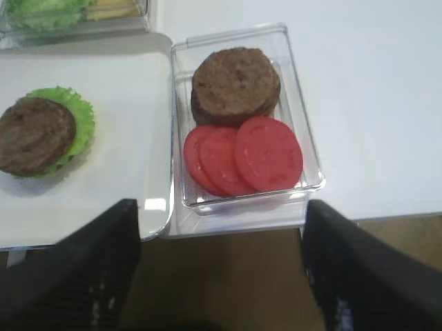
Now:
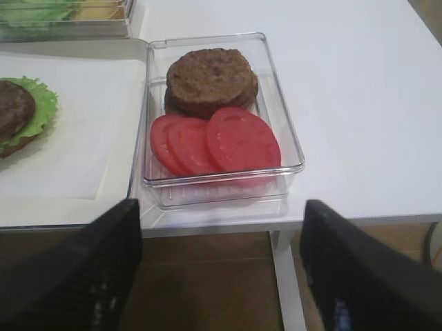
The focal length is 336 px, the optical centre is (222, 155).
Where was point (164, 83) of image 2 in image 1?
[188, 79]
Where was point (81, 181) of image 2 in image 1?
[128, 190]
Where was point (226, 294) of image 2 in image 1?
hidden
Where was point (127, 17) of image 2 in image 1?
[145, 13]
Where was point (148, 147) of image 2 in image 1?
[183, 166]
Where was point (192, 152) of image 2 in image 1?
[222, 168]
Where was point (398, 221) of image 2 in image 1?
[412, 217]
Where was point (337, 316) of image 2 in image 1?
on the gripper
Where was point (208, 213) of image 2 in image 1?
[240, 217]
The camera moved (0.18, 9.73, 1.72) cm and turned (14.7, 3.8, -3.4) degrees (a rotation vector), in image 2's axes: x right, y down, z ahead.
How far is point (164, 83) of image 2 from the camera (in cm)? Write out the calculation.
In image 1: (188, 79)
Lens distortion: small
Corrected for the turn = (188, 79) rotated by (-14.7, -3.8, 3.4) degrees = (168, 164)
Disparity in y = 164 - 83 = 81 px
Pixels from centre = 164 - 155 = 9 px
Depth = (focal length * move down - pixels from centre * move ahead) / disparity = (336 * 9.73 - 9 * 1.72) / 81 = (3269.28 - 15.48) / 81 = 3253.8 / 81 = 40.2 cm
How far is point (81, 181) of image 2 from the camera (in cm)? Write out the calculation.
In image 1: (128, 190)
Lens distortion: small
Corrected for the turn = (128, 190) rotated by (-14.7, -3.8, 3.4) degrees = (92, 276)
Disparity in y = 276 - 181 = 95 px
Pixels from centre = 276 - 155 = 121 px
Depth = (focal length * move down - pixels from centre * move ahead) / disparity = (336 * 9.73 - 121 * 1.72) / 95 = (3269.28 - 208.12) / 95 = 3061.16 / 95 = 32.2 cm
